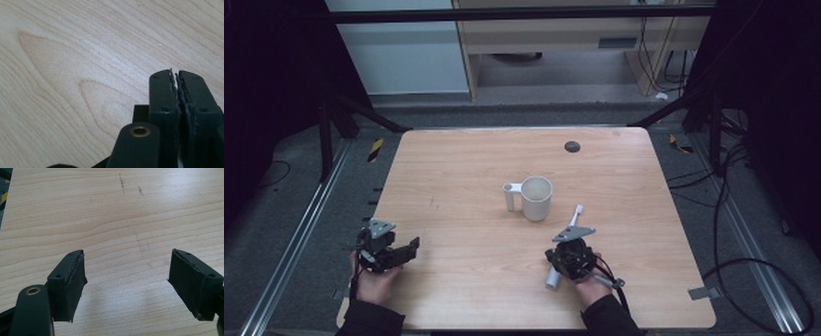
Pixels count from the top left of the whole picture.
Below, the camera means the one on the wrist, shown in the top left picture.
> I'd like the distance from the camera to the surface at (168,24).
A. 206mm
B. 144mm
B.
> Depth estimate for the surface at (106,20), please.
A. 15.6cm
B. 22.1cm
A.
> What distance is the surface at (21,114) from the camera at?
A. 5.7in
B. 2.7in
A.
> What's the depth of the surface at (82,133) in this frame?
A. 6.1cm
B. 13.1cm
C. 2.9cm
B.
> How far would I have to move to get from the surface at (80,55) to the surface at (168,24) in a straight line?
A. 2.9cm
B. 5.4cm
B.
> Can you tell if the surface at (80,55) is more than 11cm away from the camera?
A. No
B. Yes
B.
